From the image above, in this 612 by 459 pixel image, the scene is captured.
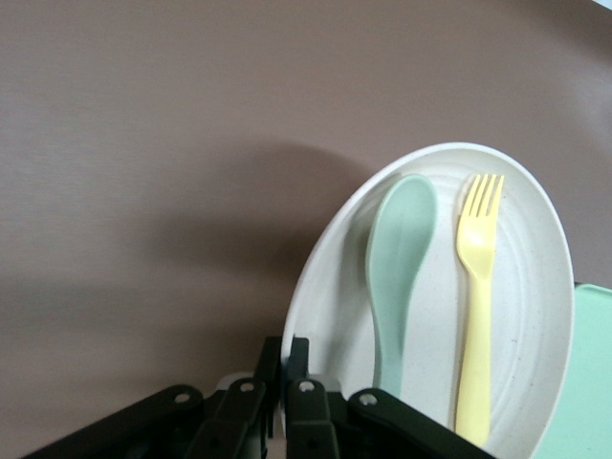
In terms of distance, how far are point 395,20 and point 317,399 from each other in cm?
26.1

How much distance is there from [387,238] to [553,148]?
25.5cm

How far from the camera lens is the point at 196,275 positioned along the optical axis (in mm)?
227

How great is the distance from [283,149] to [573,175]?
27.9cm

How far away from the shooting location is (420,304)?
0.650 feet

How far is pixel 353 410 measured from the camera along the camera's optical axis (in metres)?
0.108

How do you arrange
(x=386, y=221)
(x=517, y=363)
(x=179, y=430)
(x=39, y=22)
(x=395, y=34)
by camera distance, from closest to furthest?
(x=179, y=430), (x=386, y=221), (x=39, y=22), (x=517, y=363), (x=395, y=34)

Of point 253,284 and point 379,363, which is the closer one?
point 379,363

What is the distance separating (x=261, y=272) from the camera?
24.1 cm

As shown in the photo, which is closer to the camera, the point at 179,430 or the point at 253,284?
the point at 179,430

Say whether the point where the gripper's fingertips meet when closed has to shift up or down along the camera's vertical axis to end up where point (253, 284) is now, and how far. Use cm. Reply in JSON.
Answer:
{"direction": "up", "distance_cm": 2.9}

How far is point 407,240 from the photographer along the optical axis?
0.176m

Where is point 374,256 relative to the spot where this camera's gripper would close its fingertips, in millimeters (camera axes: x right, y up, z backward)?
(39, 52, -1)

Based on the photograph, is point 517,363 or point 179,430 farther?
point 517,363

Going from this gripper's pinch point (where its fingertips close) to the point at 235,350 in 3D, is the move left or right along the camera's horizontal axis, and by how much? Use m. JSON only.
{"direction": "left", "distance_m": 0.037}

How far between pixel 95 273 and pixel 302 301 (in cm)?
12.9

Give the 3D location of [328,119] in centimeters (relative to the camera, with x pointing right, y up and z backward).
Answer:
(1.3, 7.8, -25.1)

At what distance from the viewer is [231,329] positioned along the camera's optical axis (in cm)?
23.6

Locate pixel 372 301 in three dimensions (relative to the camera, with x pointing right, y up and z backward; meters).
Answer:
(0.028, -0.030, -0.166)

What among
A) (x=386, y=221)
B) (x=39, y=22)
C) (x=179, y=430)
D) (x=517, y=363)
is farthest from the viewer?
(x=517, y=363)

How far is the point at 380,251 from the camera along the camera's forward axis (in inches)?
6.56

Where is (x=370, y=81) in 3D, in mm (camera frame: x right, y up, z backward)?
(43, 107, -261)

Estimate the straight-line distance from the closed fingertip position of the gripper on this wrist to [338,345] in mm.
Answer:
27

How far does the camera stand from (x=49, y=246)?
19.9 cm

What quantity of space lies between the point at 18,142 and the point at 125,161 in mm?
51

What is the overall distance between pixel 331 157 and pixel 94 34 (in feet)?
0.504

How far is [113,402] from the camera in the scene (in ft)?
0.702
